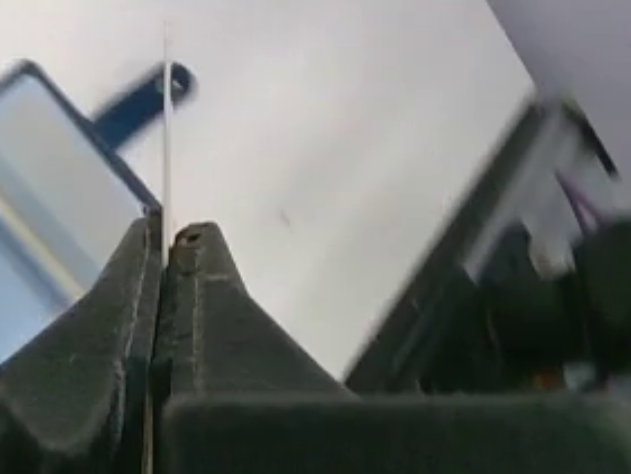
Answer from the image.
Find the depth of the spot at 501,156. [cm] 71.8 cm.
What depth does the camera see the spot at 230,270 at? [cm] 11.8 cm.
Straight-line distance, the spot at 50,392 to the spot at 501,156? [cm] 66.8 cm.
